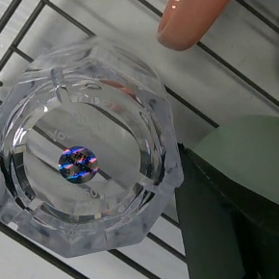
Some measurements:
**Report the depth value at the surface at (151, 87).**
0.125 metres

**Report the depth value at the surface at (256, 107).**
0.237 metres

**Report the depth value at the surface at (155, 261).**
0.263 metres

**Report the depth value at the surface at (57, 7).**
0.201 metres

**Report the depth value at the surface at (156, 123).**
0.123 metres

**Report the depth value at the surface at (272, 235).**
0.071 metres

